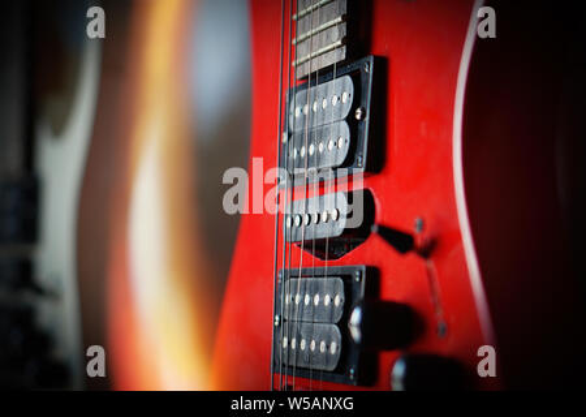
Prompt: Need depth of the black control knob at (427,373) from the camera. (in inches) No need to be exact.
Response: About 13 inches

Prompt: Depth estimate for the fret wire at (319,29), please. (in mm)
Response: About 414 millimeters

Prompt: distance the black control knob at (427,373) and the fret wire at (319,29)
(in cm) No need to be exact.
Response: About 15 centimeters

